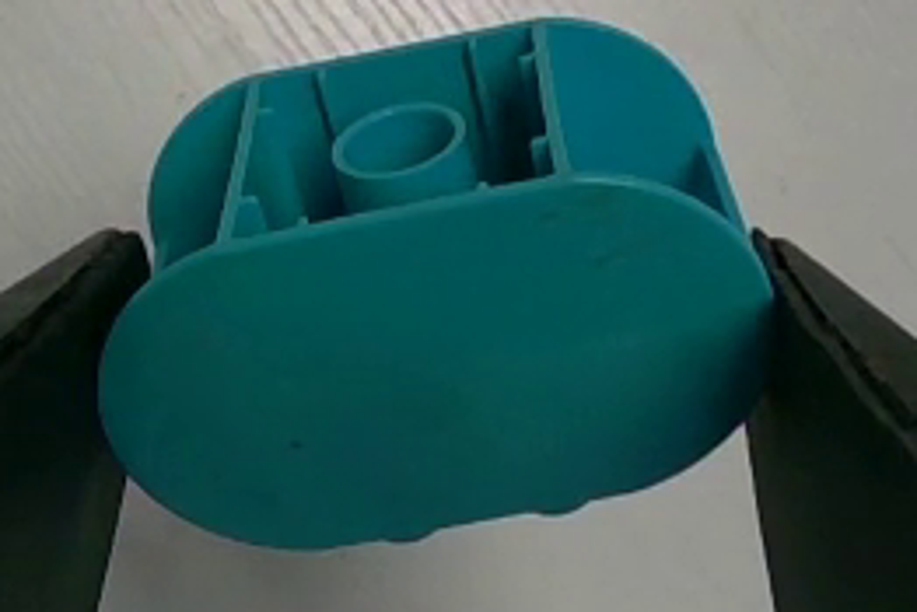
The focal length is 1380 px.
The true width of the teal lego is 5.7 centimeters.
